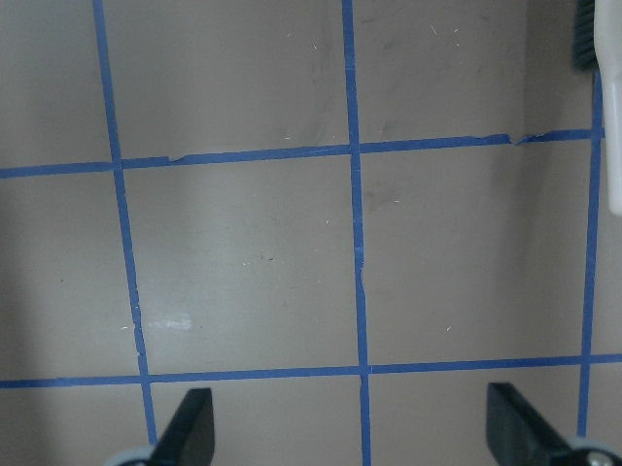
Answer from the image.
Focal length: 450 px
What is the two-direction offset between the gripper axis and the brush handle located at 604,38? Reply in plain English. In gripper coordinates, pointing the fingers straight at the brush handle located at 604,38 calls for a shift of 234 mm right and 201 mm up.
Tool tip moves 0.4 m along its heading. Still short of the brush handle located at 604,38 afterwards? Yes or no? No
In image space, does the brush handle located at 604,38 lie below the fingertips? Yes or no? No.
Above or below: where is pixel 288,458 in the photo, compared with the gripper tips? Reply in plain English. In the photo, pixel 288,458 is below the gripper tips.
